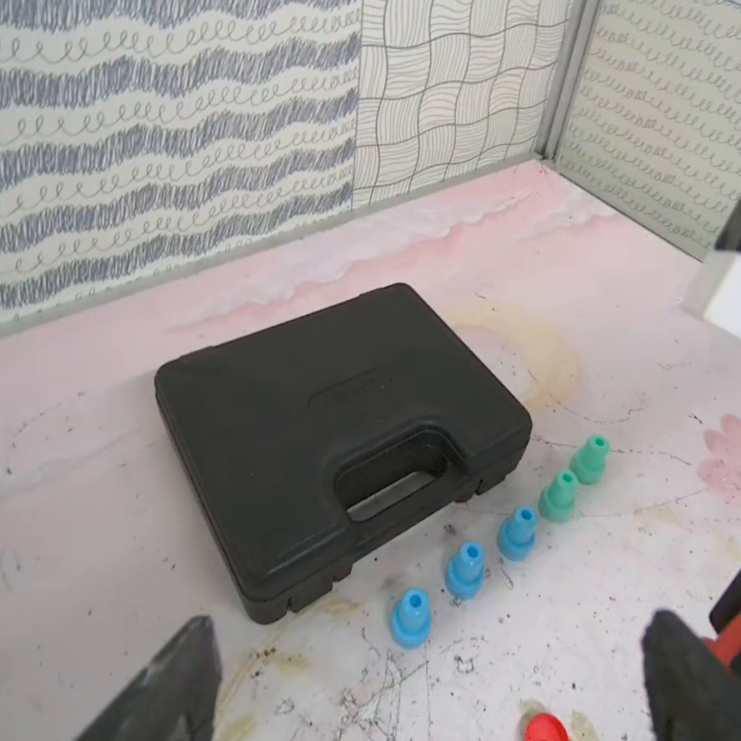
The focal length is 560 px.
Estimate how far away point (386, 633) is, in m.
0.367
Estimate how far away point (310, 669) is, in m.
0.346
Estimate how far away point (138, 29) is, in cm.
46.9
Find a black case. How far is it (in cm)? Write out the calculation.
Position in the image: (345, 410)
Endpoints: (199, 501), (491, 372)
Size in pixels = √((491 - 199)² + (501 - 372)²) = 319 px
Physical size ≈ 22.8 cm
Distance from the camera = focal length · physical size / size in pixels = 560 · 22.8 / 319 = 40.0 cm
